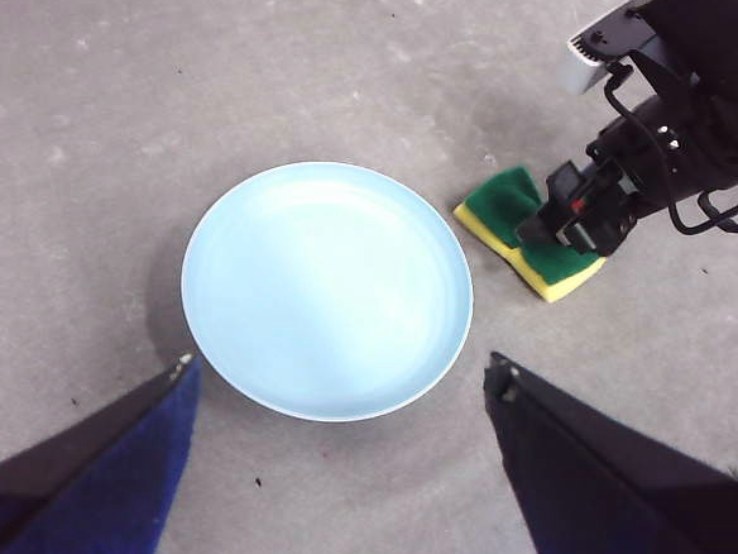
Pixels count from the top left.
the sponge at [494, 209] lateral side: right
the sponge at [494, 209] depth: 45 cm
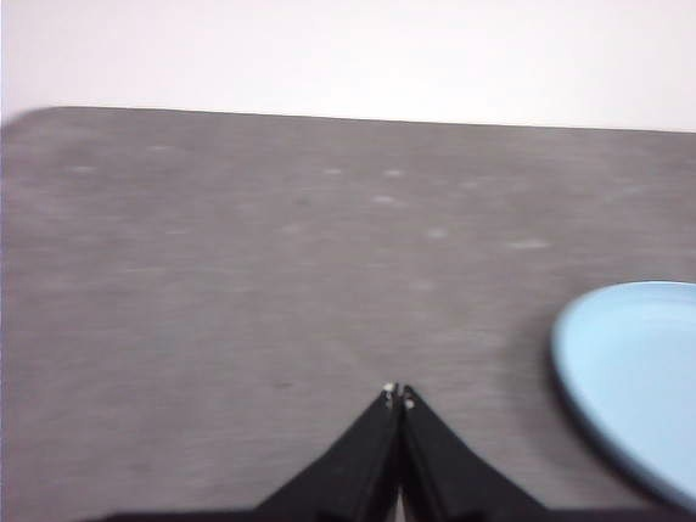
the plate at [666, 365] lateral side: right
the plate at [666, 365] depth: 34 cm
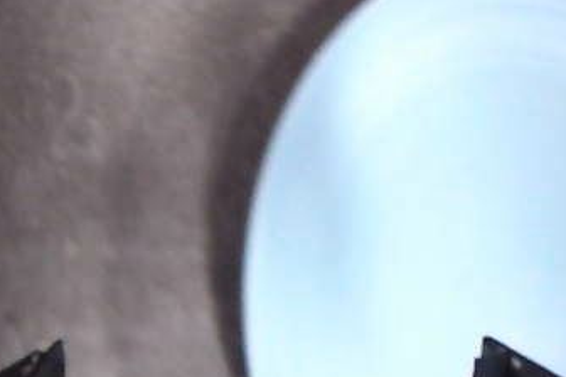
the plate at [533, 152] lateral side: right
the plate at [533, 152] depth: 24 cm
